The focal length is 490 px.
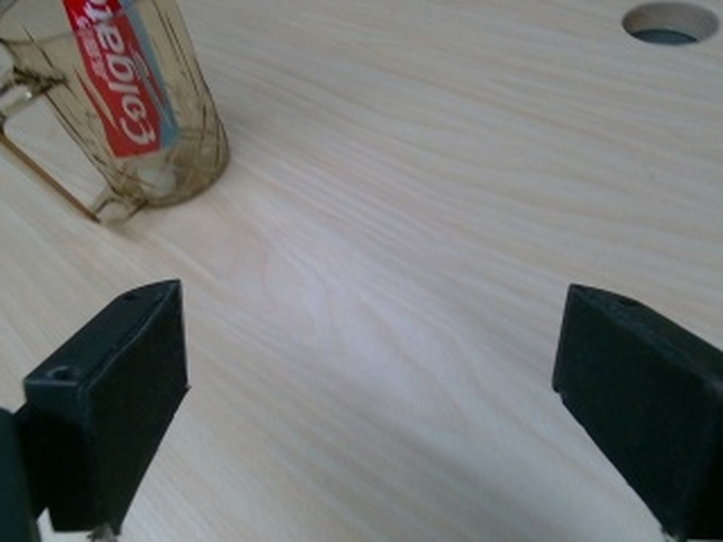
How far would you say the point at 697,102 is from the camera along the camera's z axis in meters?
0.26

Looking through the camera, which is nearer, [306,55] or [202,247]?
[202,247]

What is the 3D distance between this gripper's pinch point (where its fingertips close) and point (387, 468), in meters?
0.09

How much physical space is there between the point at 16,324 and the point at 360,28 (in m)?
0.28

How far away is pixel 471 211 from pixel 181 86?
149 millimetres

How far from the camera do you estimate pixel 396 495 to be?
0.564 ft

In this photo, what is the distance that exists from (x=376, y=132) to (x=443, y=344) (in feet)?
0.44

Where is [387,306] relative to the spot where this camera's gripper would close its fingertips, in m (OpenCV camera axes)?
(0.011, 0.009, 0.102)

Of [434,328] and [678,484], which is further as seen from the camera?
[434,328]

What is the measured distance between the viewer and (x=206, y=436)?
0.19 metres

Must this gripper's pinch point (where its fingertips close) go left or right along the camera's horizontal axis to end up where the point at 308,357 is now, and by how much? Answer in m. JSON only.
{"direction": "left", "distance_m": 0.022}

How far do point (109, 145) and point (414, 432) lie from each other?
0.612 feet

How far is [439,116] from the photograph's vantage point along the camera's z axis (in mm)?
281

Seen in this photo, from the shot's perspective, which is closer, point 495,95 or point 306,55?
point 495,95

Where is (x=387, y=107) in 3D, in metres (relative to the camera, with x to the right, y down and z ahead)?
(0.015, -0.097, 0.291)

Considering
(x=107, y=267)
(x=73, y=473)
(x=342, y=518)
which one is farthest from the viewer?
(x=107, y=267)

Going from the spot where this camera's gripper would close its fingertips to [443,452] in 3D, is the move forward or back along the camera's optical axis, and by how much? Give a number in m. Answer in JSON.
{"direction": "forward", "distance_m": 0.066}

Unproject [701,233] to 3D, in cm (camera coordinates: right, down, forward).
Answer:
(14.3, -1.6, 21.8)

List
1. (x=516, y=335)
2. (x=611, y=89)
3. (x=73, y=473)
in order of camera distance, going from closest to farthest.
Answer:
(x=73, y=473) < (x=516, y=335) < (x=611, y=89)

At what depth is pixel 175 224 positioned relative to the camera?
257 mm

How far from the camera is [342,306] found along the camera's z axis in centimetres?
21.7

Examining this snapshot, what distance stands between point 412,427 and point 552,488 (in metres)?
0.05

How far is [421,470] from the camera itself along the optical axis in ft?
0.58

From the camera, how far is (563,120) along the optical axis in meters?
0.27

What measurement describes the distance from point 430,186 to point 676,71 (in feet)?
0.51

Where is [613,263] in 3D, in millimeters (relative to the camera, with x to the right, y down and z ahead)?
(105, -3, 215)

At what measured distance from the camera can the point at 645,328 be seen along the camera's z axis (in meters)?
0.08
